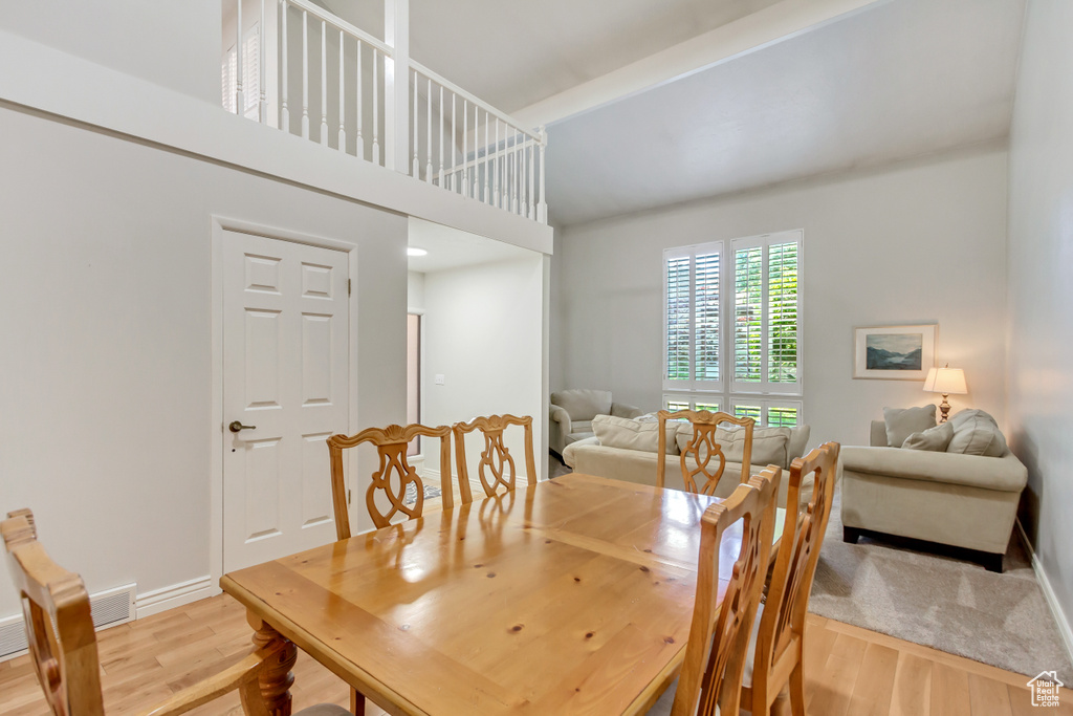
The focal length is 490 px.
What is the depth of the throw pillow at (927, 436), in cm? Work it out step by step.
Opposite edges: (902, 447), (953, 430)
True span ≈ 34.3 cm
Span in pixels = sqrt((953 - 902)^2 + (447 - 430)^2) = 54 px
Depth = focal length * true span / span in pixels = 490 * 34.3 / 54 = 311.2 cm
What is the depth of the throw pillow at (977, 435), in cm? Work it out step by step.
Opposite edges: (946, 449), (1008, 449)
True span ≈ 37.4 cm
Span in pixels = 1008 - 946 = 62 px
Depth = focal length * true span / span in pixels = 490 * 37.4 / 62 = 295.6 cm
